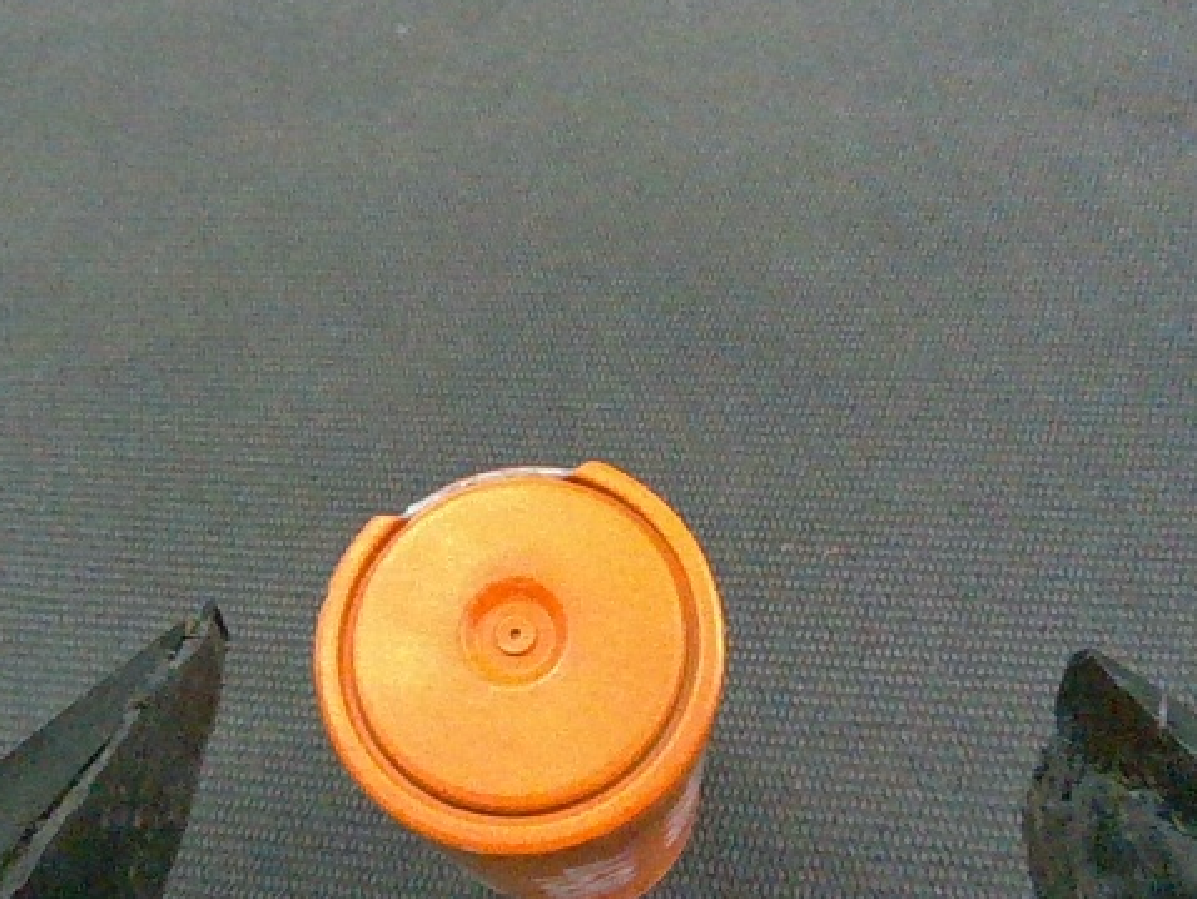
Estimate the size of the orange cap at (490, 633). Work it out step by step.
Physical span: about 4.6 cm
Endpoints: (354, 540), (694, 771)
Span in the image = sqrt((694 - 354)^2 + (771 - 540)^2) = 411 px
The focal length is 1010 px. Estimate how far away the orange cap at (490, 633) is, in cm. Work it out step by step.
Distance from the camera = focal length * physical span / span in the image = 1010 * 4.6 / 411 = 11.3 cm
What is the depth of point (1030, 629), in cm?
18.9
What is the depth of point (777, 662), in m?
0.191
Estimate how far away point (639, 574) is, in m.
0.114
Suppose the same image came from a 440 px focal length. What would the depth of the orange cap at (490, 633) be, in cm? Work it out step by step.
Distance from the camera = focal length * physical span / span in the image = 440 * 4.6 / 411 = 4.9 cm
